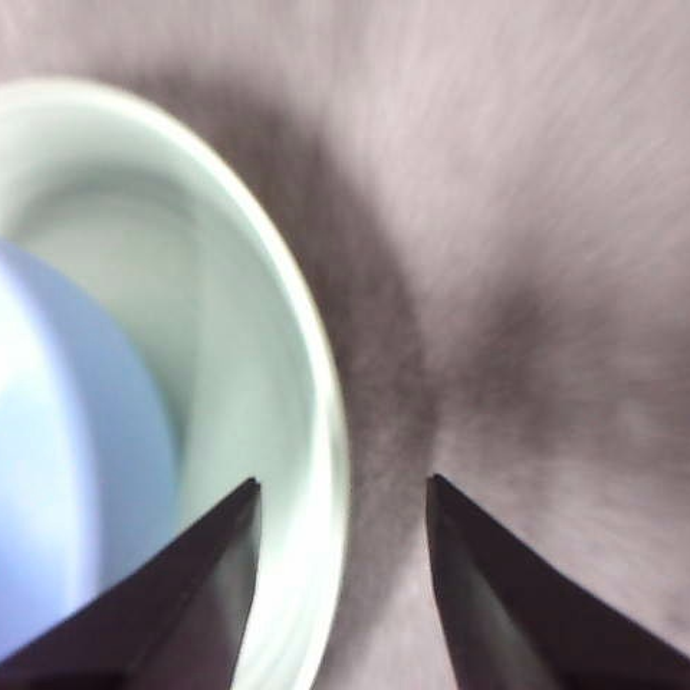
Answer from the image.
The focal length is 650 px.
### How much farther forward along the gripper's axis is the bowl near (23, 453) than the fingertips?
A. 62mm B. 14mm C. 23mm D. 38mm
A

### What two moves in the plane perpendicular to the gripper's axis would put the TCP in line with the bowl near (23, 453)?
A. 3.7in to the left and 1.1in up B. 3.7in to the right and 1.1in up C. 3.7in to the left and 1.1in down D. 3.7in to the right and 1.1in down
C

